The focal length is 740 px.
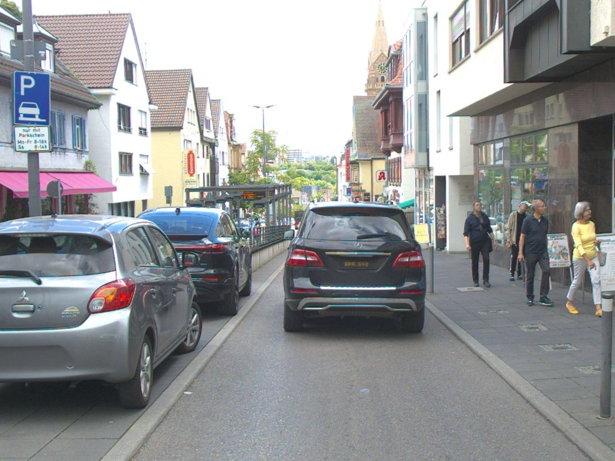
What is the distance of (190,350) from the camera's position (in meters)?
8.31

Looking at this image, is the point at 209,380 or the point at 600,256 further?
the point at 600,256

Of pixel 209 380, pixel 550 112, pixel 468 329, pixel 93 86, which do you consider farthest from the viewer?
pixel 93 86

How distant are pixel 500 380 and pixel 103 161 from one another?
121 feet

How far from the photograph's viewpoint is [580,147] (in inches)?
541

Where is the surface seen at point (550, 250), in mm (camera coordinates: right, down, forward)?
(4024, 320, 12104)

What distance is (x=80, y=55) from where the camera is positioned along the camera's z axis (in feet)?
140

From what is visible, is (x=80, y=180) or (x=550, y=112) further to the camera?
(x=80, y=180)

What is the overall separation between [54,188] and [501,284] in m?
17.7

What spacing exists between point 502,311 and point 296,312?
3782mm

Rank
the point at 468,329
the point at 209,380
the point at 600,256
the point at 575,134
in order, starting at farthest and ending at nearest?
1. the point at 575,134
2. the point at 600,256
3. the point at 468,329
4. the point at 209,380

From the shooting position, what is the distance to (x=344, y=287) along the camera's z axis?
919 cm

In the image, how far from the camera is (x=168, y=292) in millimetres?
6847

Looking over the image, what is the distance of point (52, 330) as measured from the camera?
5460 mm

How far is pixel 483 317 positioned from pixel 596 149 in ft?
15.5

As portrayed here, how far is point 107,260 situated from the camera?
571 cm

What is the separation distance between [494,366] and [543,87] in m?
9.80

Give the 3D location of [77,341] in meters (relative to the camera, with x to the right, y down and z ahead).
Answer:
(-1.66, 0.77, 5.48)

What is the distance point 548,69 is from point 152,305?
9499mm

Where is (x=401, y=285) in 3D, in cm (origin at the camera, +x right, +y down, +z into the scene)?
(118, 65, 921)

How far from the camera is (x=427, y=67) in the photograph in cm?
3285

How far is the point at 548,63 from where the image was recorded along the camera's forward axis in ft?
41.5

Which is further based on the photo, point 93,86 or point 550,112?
point 93,86
